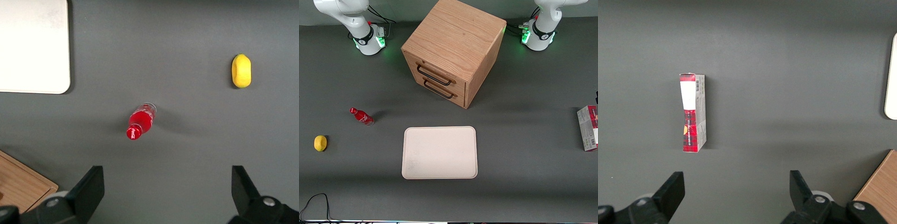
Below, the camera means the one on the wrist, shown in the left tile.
Q1. What would the yellow lemon at [241, 71] measure tip to tip? Roughly is fine.
A1. 88 millimetres

Q2. Which one is more distant from the lens: the red bottle at [140, 122] or the yellow lemon at [241, 71]?
A2. the yellow lemon

Q3. What is the direct line distance between the red bottle at [140, 122] and the yellow lemon at [241, 71]? Roughly is fine.
A3. 278 millimetres

Q4. With the gripper opened to 20 millimetres, will the yellow lemon at [241, 71] fit between the fingers? Yes or no?
A4. no

